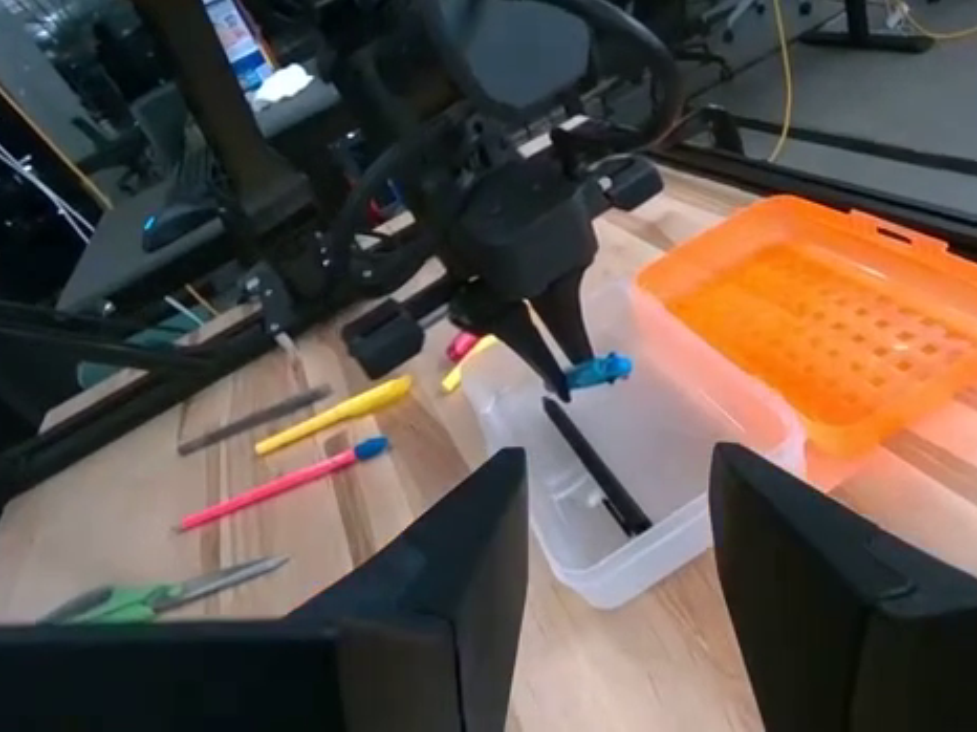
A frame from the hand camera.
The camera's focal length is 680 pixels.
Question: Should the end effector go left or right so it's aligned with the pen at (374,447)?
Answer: Left, as far as I can tell.

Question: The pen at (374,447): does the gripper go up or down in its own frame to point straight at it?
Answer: Move the gripper down.

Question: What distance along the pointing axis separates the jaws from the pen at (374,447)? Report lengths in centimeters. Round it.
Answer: About 33 centimeters along the axis.

